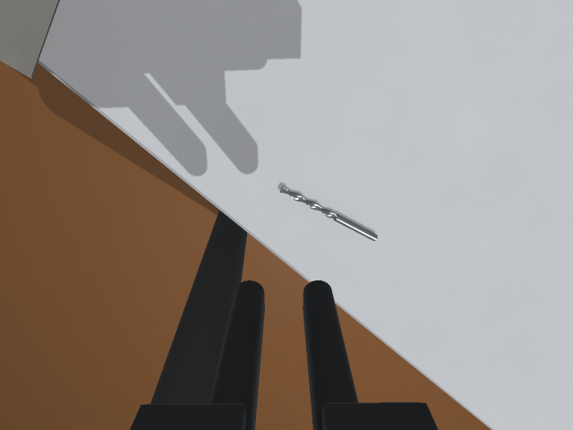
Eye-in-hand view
line length the spot at <413, 303> to the spot at <316, 57> (centimetres) ... 13
distance the spot at <96, 404> to the spot at <167, 363> (centimetres) ... 117
range the spot at <474, 35> to the spot at <476, 242> (centimetres) ... 10
lens-to-spot at <167, 363> distance (centimetres) ... 43
the spot at <474, 35> depth estimate (centimetres) ... 13
